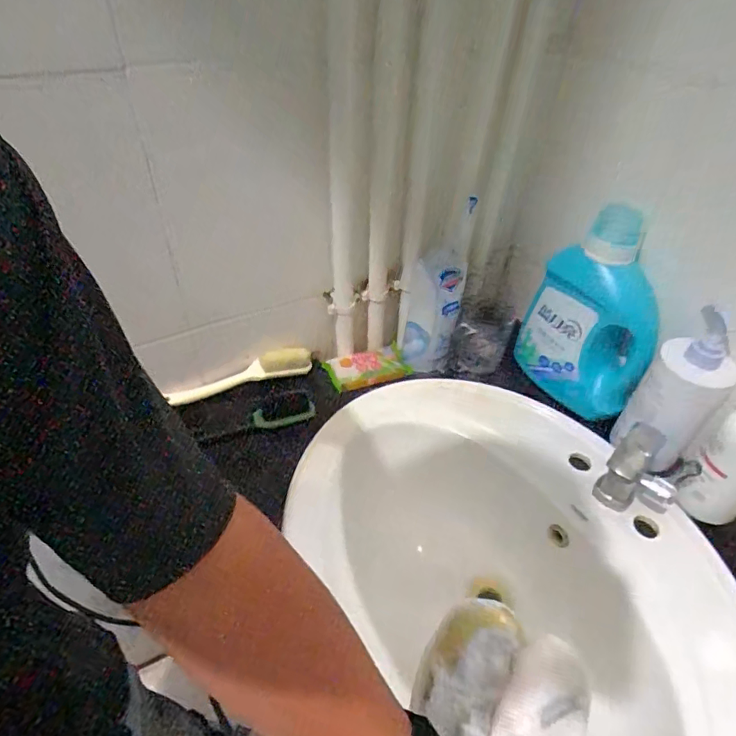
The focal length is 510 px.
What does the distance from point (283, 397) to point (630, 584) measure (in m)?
0.466

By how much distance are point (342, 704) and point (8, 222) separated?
307 millimetres

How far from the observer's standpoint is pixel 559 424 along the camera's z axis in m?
0.683

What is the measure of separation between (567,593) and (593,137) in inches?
18.77

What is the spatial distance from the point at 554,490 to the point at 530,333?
227mm

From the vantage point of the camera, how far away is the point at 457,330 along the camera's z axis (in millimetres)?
719

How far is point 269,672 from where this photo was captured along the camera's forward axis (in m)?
0.281

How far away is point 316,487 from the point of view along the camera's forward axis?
2.183ft

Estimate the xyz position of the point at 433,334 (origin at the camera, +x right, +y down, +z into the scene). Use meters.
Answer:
(0.093, -0.047, 0.725)

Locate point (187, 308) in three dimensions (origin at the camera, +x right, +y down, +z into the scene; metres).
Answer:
(-0.246, -0.081, 0.693)

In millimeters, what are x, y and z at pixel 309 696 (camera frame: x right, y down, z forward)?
(-32, 184, 284)

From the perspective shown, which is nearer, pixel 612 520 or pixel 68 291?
pixel 68 291

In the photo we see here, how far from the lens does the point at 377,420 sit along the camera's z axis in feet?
2.249

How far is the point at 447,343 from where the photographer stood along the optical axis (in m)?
0.736

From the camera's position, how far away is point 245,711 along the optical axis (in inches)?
11.31

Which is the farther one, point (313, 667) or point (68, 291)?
point (313, 667)

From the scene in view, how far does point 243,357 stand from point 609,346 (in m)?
0.494

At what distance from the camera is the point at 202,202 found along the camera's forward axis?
2.016 feet

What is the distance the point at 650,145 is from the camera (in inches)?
18.11

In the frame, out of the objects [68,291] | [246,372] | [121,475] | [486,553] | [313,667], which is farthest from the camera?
[246,372]

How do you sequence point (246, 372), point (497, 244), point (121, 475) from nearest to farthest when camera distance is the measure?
point (121, 475) < point (246, 372) < point (497, 244)

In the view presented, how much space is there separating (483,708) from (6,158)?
18.40 inches

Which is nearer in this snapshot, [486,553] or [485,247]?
[486,553]
